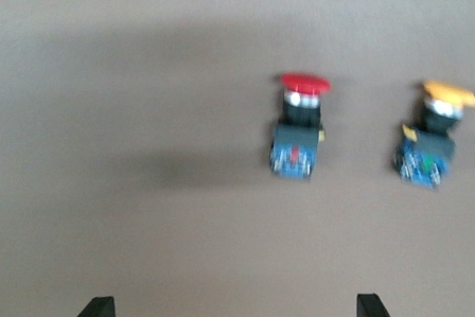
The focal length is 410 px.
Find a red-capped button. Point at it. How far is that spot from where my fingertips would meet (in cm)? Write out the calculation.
Where the fingertips would meet: pixel (236, 302), depth: about 16.4 cm
Red-capped button: pixel (301, 83), depth: about 30.0 cm
Ahead = object depth - fingertip depth = 30.0 - 16.4 = 13.6 cm
Right of the fingertips: about 3.9 cm
Down from the fingertips: about -11.1 cm
Distance = sqrt(ahead^2 + right^2 + down^2) = sqrt(13.6^2 + 3.9^2 + (-11.1)^2) = 18.0 cm
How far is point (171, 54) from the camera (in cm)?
31.9
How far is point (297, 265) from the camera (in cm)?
37.6
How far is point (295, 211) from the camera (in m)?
0.360
